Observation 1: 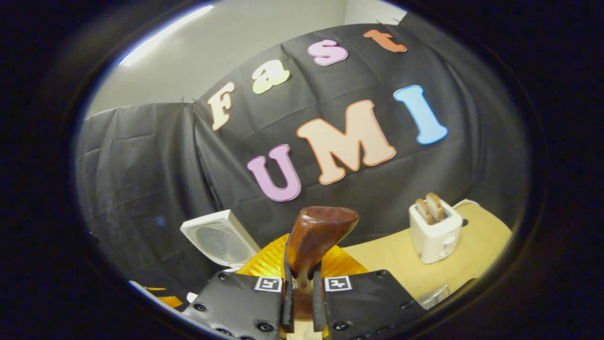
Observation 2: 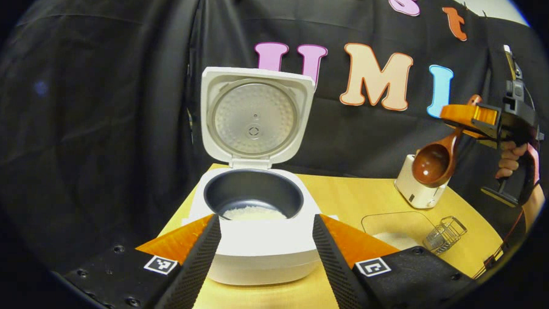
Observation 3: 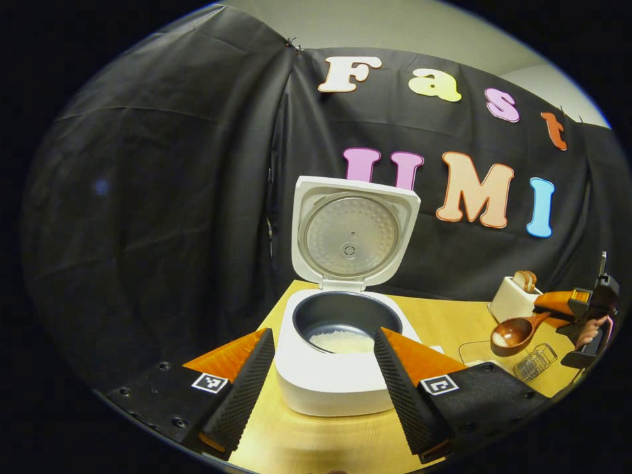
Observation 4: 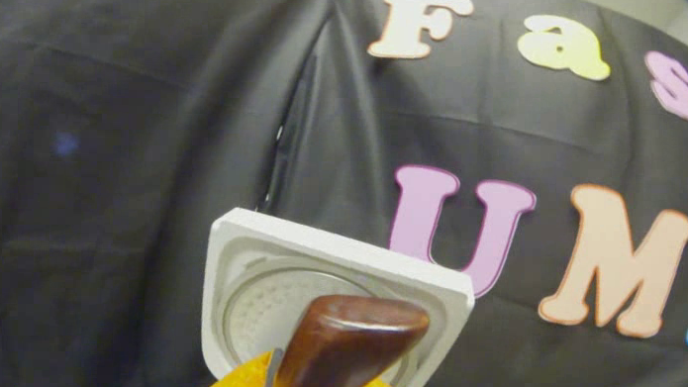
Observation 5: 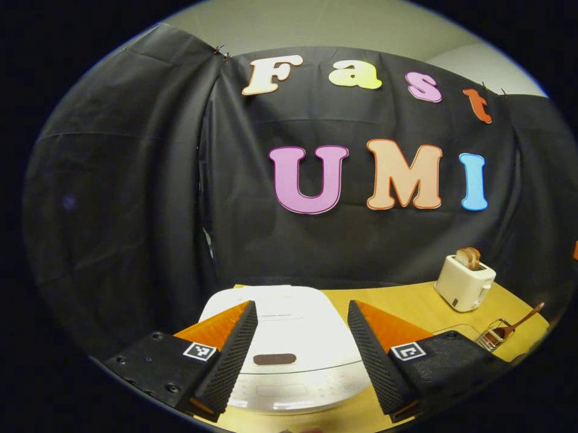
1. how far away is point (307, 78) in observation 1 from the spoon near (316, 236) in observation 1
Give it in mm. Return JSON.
{"estimate_mm": 801}
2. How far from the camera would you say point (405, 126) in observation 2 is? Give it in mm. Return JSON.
{"estimate_mm": 695}
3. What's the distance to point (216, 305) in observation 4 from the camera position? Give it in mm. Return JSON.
{"estimate_mm": 219}
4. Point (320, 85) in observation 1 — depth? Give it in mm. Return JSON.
{"estimate_mm": 610}
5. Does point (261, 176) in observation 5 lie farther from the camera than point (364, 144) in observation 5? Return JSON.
{"estimate": true}
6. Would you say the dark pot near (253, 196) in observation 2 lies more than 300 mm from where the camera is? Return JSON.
{"estimate": true}
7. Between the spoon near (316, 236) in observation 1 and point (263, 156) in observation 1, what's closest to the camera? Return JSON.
{"estimate": "spoon near (316, 236) in observation 1"}
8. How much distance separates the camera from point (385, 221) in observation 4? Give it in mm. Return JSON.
{"estimate_mm": 650}
